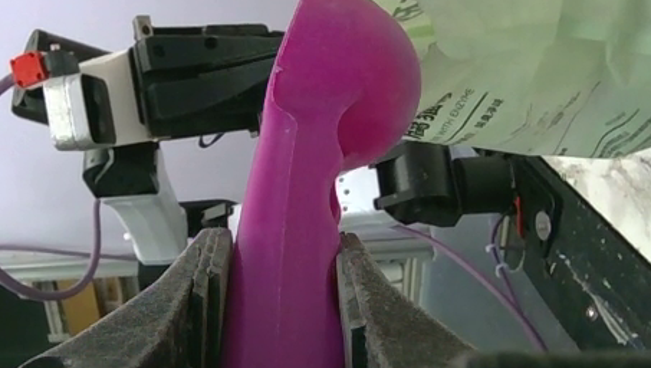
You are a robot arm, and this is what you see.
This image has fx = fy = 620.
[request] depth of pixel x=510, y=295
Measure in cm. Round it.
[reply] Around 71 cm.
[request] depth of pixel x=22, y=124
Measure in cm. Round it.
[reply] Around 88 cm.
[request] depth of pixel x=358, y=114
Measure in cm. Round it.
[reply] Around 18 cm.
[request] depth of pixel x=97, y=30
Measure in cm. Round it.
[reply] Around 83 cm.
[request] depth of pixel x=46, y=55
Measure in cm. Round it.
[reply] Around 36 cm.
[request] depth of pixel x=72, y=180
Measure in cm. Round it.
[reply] Around 92 cm.
